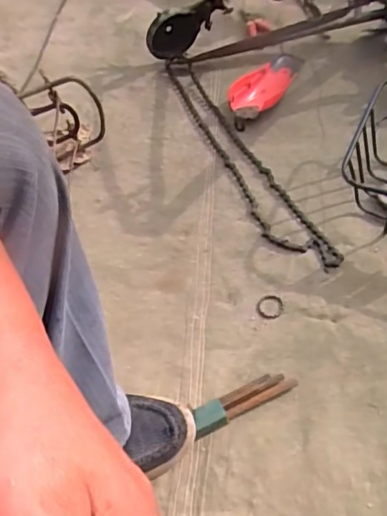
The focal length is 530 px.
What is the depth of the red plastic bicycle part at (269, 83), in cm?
95.8
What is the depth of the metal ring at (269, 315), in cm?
74.4
